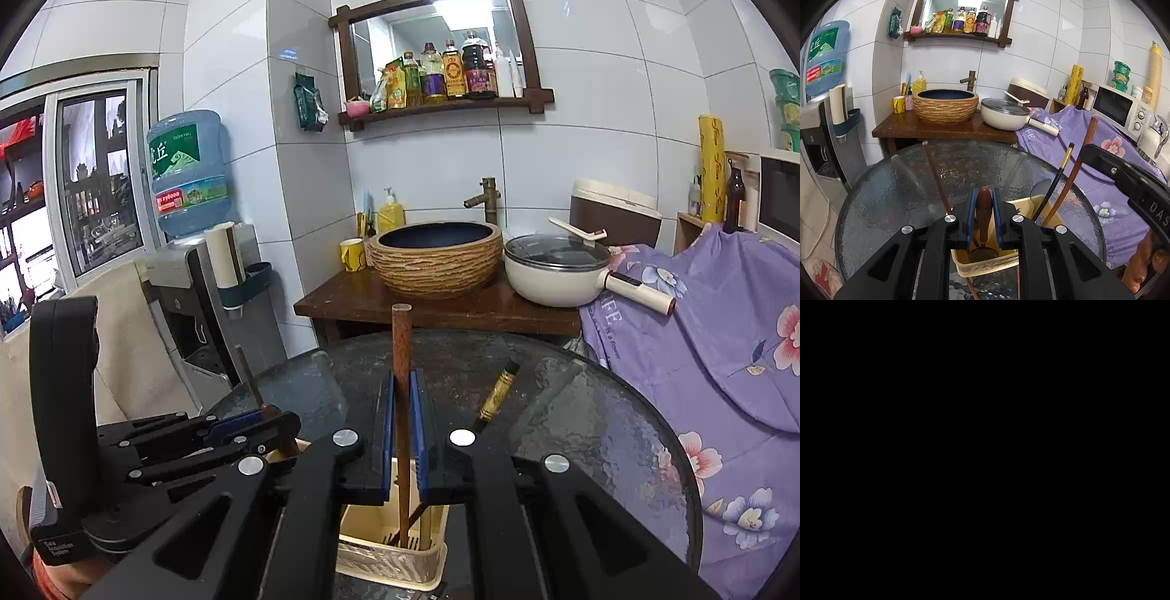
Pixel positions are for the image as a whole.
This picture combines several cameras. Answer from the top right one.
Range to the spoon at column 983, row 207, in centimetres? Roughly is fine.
11 centimetres.

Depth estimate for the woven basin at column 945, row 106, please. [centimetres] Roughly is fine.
Depth: 62 centimetres.

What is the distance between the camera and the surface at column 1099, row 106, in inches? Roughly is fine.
It's about 28 inches away.

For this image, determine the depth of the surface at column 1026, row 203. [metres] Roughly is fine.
Estimated at 0.19 metres.

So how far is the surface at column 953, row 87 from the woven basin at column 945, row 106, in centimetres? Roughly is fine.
It's about 44 centimetres.

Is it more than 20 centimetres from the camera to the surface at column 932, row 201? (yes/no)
Yes.

